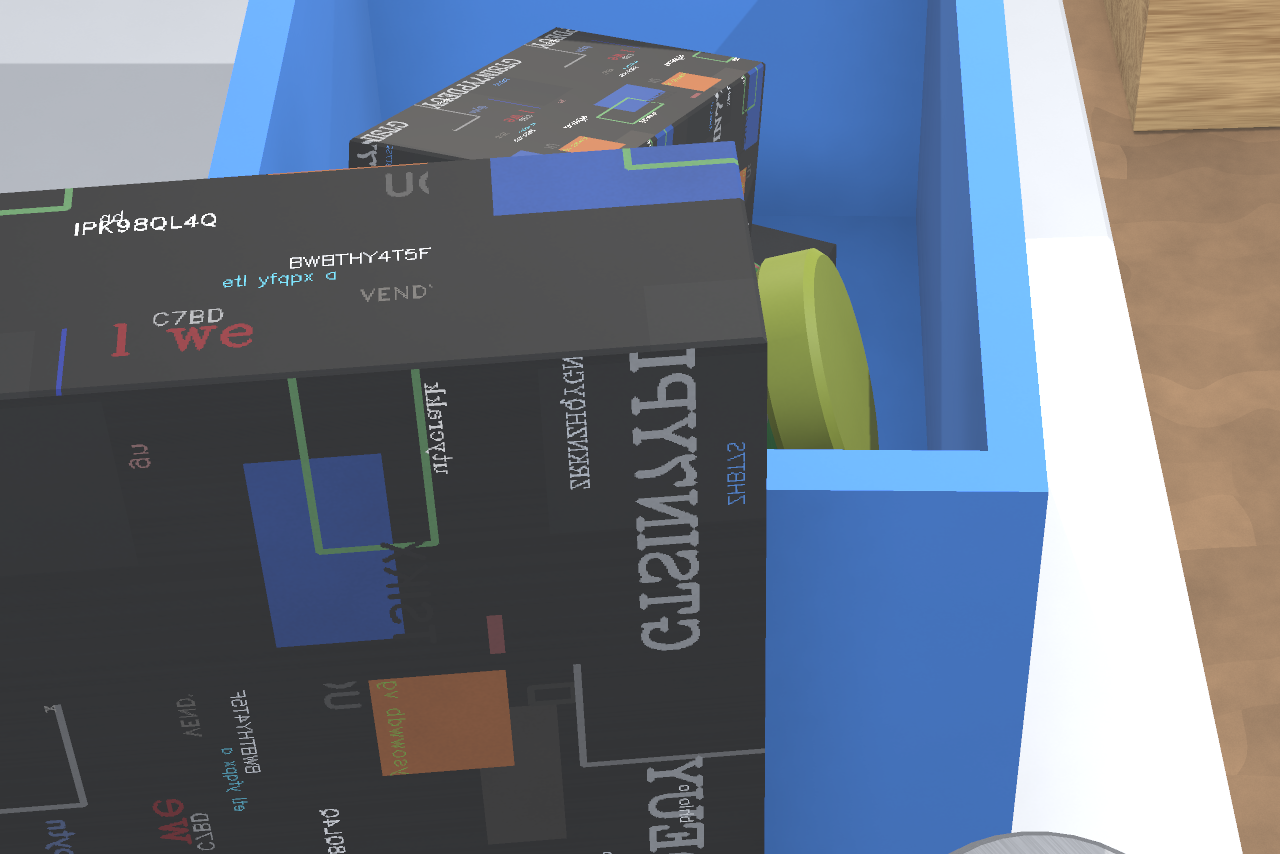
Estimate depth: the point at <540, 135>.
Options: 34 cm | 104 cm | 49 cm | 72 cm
72 cm
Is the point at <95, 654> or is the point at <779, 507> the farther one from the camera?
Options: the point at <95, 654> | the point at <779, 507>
the point at <779, 507>
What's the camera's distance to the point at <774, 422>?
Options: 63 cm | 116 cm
63 cm
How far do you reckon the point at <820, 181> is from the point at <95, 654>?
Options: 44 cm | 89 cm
44 cm
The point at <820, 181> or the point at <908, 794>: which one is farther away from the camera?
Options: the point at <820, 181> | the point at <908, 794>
the point at <820, 181>
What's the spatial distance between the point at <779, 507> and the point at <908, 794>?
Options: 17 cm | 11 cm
11 cm
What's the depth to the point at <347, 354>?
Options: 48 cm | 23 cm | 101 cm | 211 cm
48 cm
